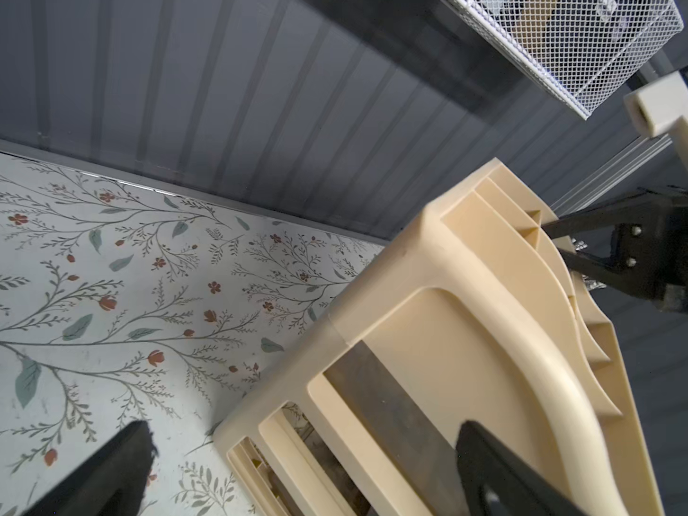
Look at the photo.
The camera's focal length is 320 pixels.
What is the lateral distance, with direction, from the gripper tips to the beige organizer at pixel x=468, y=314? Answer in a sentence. To be in line with the beige organizer at pixel x=468, y=314, the fingertips should slide 7.2 cm to the right.
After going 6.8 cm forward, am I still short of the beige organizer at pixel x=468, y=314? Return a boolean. False
